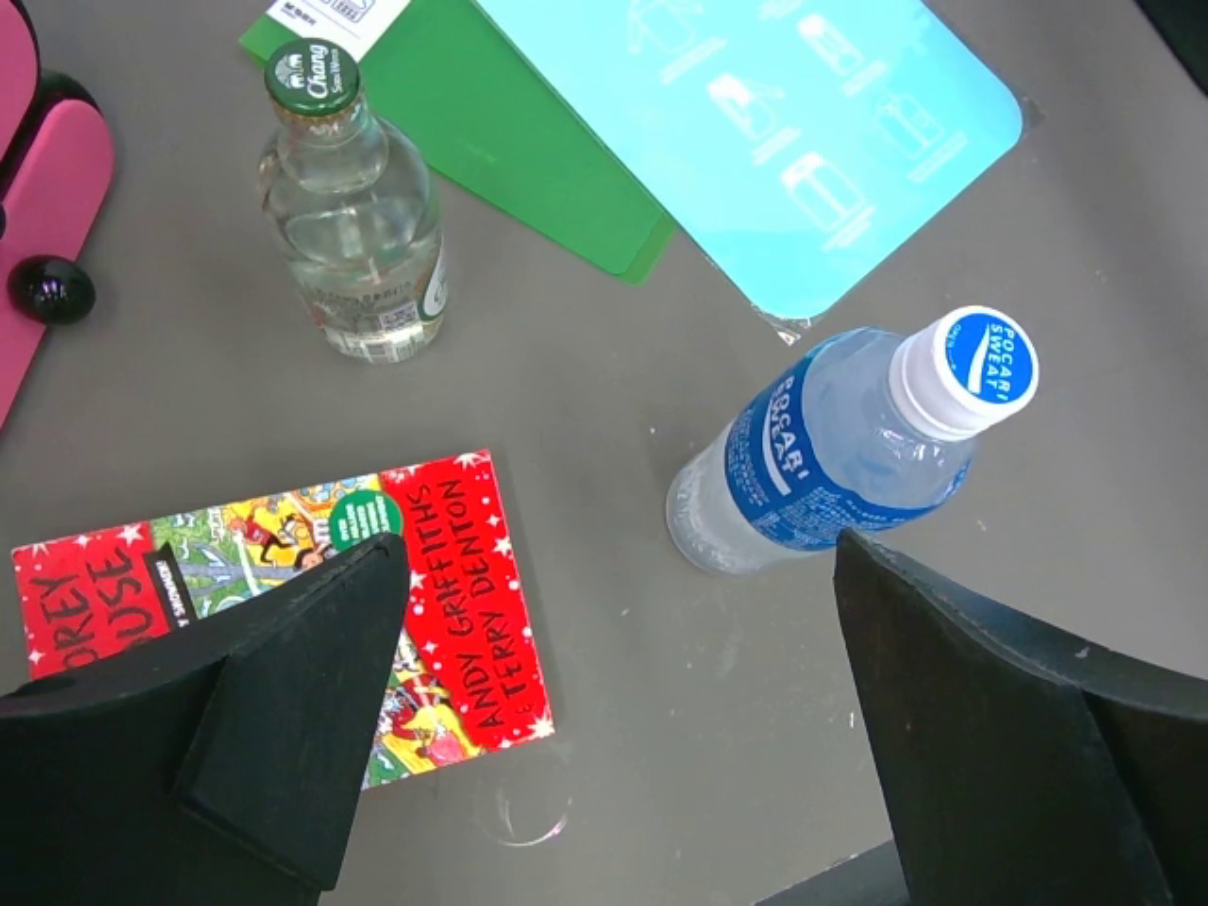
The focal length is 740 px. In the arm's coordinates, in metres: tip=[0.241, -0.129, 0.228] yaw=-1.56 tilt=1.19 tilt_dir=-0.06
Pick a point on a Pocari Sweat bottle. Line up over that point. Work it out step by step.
Pocari Sweat bottle: pixel (861, 438)
Spot straight below the gripper: (547, 630)
Gap right in the image ≈ 0.075 m
Gap up in the image ≈ 0.041 m
Image right, in the arm's axes = (cos(yaw), sin(yaw)) = (cos(-1.56), sin(-1.56)) = (0.011, -1.000)
Image up, in the arm's axes = (-sin(yaw), cos(yaw)) = (1.000, 0.011)
Move = gap right × image right + gap up × image up = 0.075 × (0.011, -1.000) + 0.041 × (1.000, 0.011) = (0.042, -0.075) m
New position = tip + move = (0.241, -0.129) + (0.042, -0.075) = (0.283, -0.204) m
Length of the move = √(0.042² + (-0.075)²) = 0.086 m
Lined up to begin with (within 0.02 m)? 0.086 ≥ 0.02, so no
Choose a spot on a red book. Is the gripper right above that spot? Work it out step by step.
Red book: pixel (110, 589)
Spot straight below the gripper: (547, 630)
Gap right in the image ≈ -0.183 m
Gap up in the image ≈ 0.011 m
Image right, in the arm's axes = (cos(yaw), sin(yaw)) = (cos(-1.56), sin(-1.56)) = (0.011, -1.000)
Image up, in the arm's axes = (-sin(yaw), cos(yaw)) = (1.000, 0.011)
Move = gap right × image right + gap up × image up = -0.183 × (0.011, -1.000) + 0.011 × (1.000, 0.011) = (0.009, 0.183) m
New position = tip + move = (0.241, -0.129) + (0.009, 0.183) = (0.250, 0.054) m
Length of the move = √(0.009² + 0.183²) = 0.183 m
Lined up (within 0.02 m)? 0.183 ≥ 0.02, so no
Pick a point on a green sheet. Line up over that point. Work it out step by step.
Green sheet: pixel (446, 76)
Spot straight below the gripper: (547, 630)
Gap right in the image ≈ -0.067 m
Gap up in the image ≈ 0.300 m
Image right, in the arm's axes = (cos(yaw), sin(yaw)) = (cos(-1.56), sin(-1.56)) = (0.011, -1.000)
Image up, in the arm's axes = (-sin(yaw), cos(yaw)) = (1.000, 0.011)
Move = gap right × image right + gap up × image up = -0.067 × (0.011, -1.000) + 0.300 × (1.000, 0.011) = (0.299, 0.070) m
New position = tip + move = (0.241, -0.129) + (0.299, 0.070) = (0.540, -0.059) m
Length of the move = √(0.299² + 0.070²) = 0.307 m
Lined up to begin with (within 0.02 m)? 0.307 ≥ 0.02, so no
